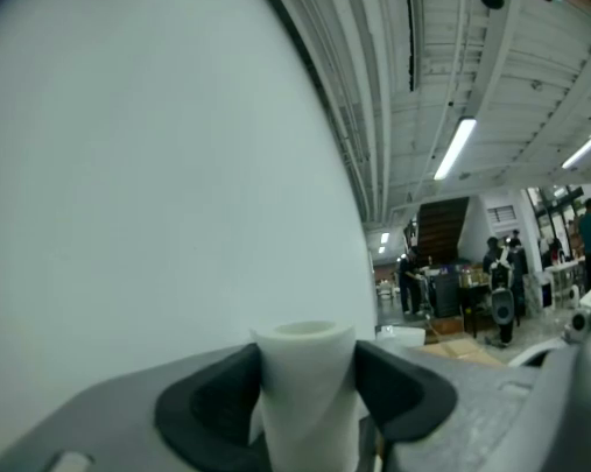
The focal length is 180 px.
Q1. how far apart the roll at (305, 403) and the surface at (195, 344)
A rough figure will do. Tell me briefly.
A1. Straight line: 74 millimetres.

Q2. Depth of the surface at (213, 224) from the viewer? A rough figure will do. Tell me briefly.
A2. 119 millimetres from the camera.

Q3. Would the surface at (300, 117) be farther from the viewpoint than the roll at (305, 403)? Return a boolean.
A3. true

Q4. Tell me the distance between the camera and the surface at (195, 344). A rough figure will do. Tell me briefly.
A4. Its depth is about 80 millimetres.

Q5. How far is the surface at (427, 150) to the surface at (213, 224)? A rough figure will do. Tell me briefly.
A5. I'd say 2886 millimetres.

Q6. Roughly how far is the surface at (413, 311) from the surface at (300, 117) in the actual scene? A rough figure will do. Tell me briefly.
A6. Just about 4077 millimetres.

Q7. How far is the surface at (423, 117) from where the picture was taken? A rough figure will do. Tell me briefly.
A7. I'd estimate 1507 millimetres.

